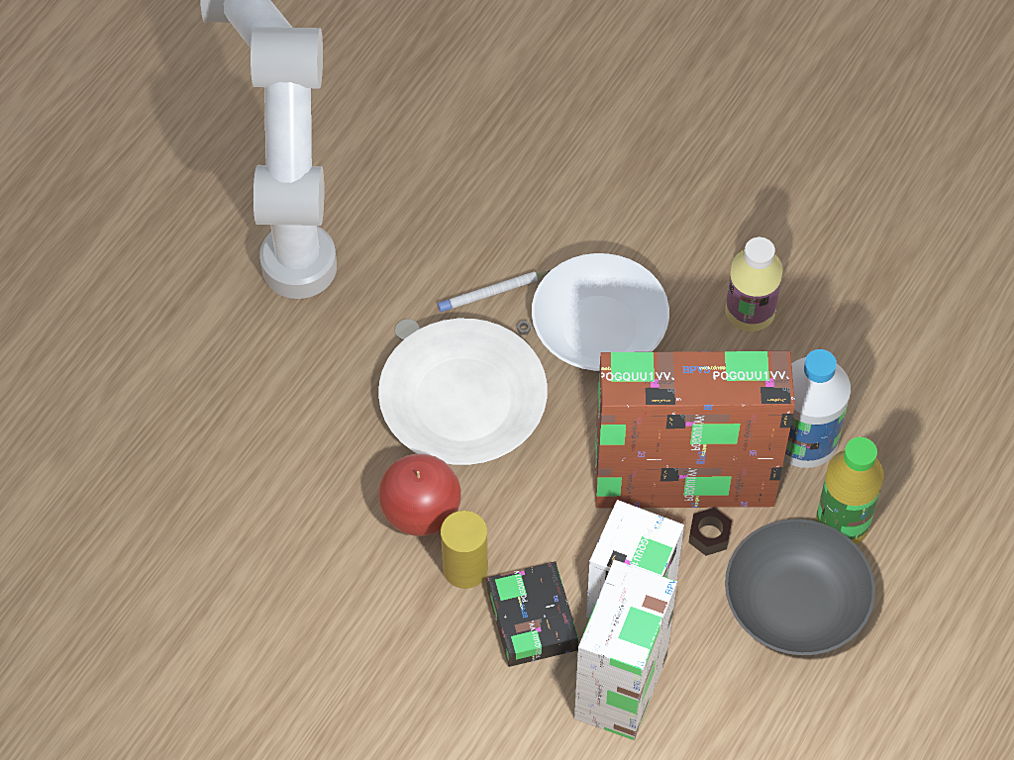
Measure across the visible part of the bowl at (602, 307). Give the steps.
Physical size ≈ 13.9 cm
Edges: (537, 331), (662, 286)
Apparent size = √((662 - 537)² + (331 - 286)²) = 133 px
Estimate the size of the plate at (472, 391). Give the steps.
Physical size ≈ 17.1 cm
Edges: (378, 391), (547, 391)
Apparent size = 547 - 378 = 169 px
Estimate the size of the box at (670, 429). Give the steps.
Physical size ≈ 18.2 cm
Edges: (596, 430), (789, 428)
Apparent size = √((789 - 596)² + (430 - 428)²) = 193 px
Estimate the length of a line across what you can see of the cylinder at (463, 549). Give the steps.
Physical size ≈ 4.4 cm
Edges: (441, 550), (487, 548)
Apparent size = √((487 - 441)² + (550 - 548)²) = 46 px
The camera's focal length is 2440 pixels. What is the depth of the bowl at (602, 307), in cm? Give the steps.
Depth = focal length · physical size / apparent size = 2440 · 13.9 / 133 = 255.0 cm
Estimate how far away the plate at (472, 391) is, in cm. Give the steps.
Depth = focal length · physical size / apparent size = 2440 · 17.1 / 169 = 246.9 cm
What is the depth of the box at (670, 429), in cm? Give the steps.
Depth = focal length · physical size / apparent size = 2440 · 18.2 / 193 = 230.1 cm
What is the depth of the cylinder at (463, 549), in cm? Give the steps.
Depth = focal length · physical size / apparent size = 2440 · 4.4 / 46 = 233.4 cm
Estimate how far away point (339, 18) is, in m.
2.745
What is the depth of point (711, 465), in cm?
235.8
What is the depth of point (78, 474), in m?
2.458
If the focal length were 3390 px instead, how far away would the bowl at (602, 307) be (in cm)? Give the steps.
Depth = focal length · physical size / apparent size = 3390 · 13.9 / 133 = 354.3 cm
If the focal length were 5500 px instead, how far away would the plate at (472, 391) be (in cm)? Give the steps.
Depth = focal length · physical size / apparent size = 5500 · 17.1 / 169 = 556.5 cm
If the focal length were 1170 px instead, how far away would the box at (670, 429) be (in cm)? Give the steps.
Depth = focal length · physical size / apparent size = 1170 · 18.2 / 193 = 110.3 cm
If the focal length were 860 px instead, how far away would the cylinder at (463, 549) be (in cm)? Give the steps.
Depth = focal length · physical size / apparent size = 860 · 4.4 / 46 = 82.3 cm
